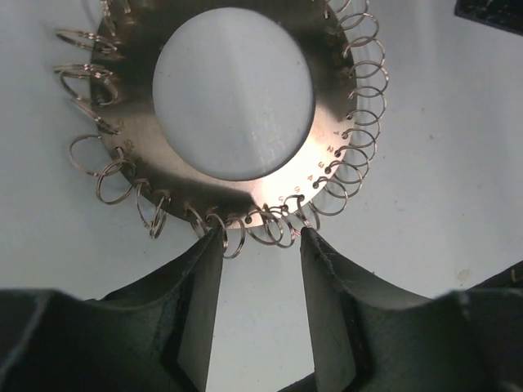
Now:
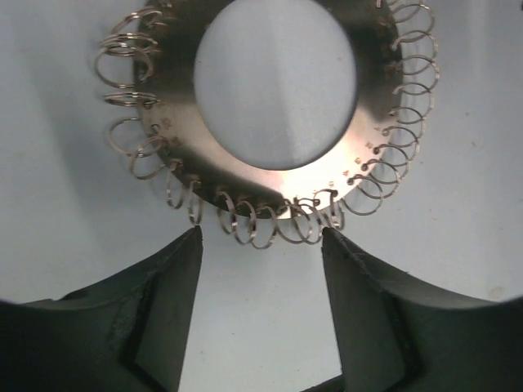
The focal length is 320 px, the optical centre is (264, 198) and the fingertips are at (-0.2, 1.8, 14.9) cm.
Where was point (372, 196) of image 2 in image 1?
[338, 196]
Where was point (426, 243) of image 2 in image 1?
[393, 236]
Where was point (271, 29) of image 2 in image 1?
[226, 44]
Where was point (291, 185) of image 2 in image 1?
[259, 194]
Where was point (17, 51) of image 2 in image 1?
out of view
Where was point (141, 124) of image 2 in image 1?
[102, 143]
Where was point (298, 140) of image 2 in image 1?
[264, 144]
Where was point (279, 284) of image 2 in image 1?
[257, 285]
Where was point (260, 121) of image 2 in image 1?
[223, 133]
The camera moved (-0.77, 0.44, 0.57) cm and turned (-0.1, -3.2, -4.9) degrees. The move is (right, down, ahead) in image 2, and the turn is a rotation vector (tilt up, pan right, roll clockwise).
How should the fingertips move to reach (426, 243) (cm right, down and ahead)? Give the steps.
Match in image 1: (393, 236)
Lens distortion: small
With the camera's turn undone = (393, 236) rotated by (0.1, 3.2, 4.9) degrees = (410, 248)
Disparity in x = 410 - 426 = -16 px
Pixels from centre = 410 - 264 = 146 px
Depth = (focal length * move right - pixels from centre * move ahead) / disparity = (320 * (-0.77) - 146 * 0.57) / (-16) = (-246.4 - 83.22) / (-16) = -329.62 / (-16) = 20.6 cm
Right of the camera = (x - centre x) * depth / focal length = (426 - 264) * 20.6 / 320 = 10.4 cm
Down from the camera = (y - centre y) * depth / focal length = (243 - 198) * 20.6 / 320 = 2.9 cm
Offset = (right, down, depth) - fingertips = (10.4, 2.9, 20.6) - (-0.2, 1.8, 14.9) = (10.6, 1.1, 5.7) cm
Between the fingers? no
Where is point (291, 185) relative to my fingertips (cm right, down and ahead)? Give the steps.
Match in image 1: (259, 194)
Lens distortion: small
With the camera's turn undone = (259, 194) rotated by (0.1, 3.2, 4.9) degrees = (277, 194)
Disparity in x = 277 - 291 = -14 px
Pixels from centre = 277 - 264 = 13 px
Depth = (focal length * move right - pixels from centre * move ahead) / disparity = (320 * (-0.77) - 13 * 0.57) / (-14) = (-246.4 - 7.41) / (-14) = -253.81 / (-14) = 18.1 cm
Right of the camera = (x - centre x) * depth / focal length = (291 - 264) * 18.1 / 320 = 1.5 cm
Down from the camera = (y - centre y) * depth / focal length = (185 - 198) * 18.1 / 320 = -0.7 cm
Offset = (right, down, depth) - fingertips = (1.5, -0.7, 18.1) - (-0.2, 1.8, 14.9) = (1.7, -2.5, 3.2) cm
Between the fingers? no
